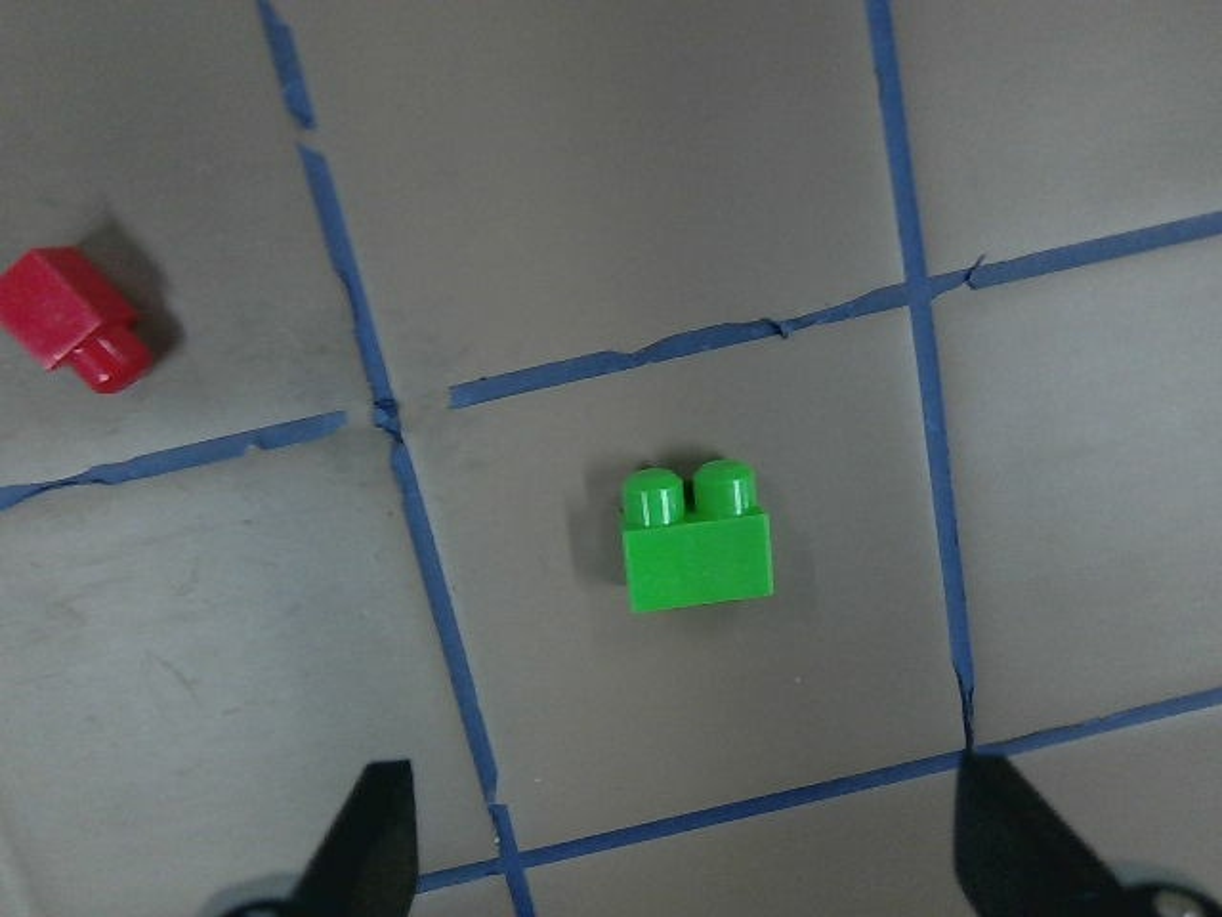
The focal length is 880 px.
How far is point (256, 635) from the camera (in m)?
0.407
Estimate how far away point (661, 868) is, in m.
0.455
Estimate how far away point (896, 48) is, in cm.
35.9
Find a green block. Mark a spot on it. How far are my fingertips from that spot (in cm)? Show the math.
Where the fingertips would meet: at (682, 784), depth ≈ 16.0 cm
Green block: at (701, 549), depth ≈ 37.6 cm
Forward = object depth − fingertip depth = 37.6 − 16.0 = 21.6 cm
Right of the fingertips ≈ 2.3 cm
Down from the fingertips ≈ -1.9 cm
Total distance = √(forward² + right² + down²) = √(21.6² + 2.3² + (-1.9)²) = 21.8 cm
